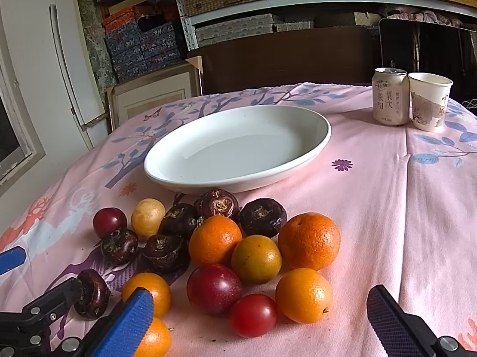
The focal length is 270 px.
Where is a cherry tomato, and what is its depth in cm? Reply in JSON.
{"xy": [253, 315], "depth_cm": 15.4}
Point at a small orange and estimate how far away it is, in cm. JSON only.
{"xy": [150, 342], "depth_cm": 14.5}
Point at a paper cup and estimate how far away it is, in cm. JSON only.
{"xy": [429, 101], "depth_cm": 30.7}
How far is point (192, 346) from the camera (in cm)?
16.4
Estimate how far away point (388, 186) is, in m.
0.260
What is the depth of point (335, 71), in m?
1.034
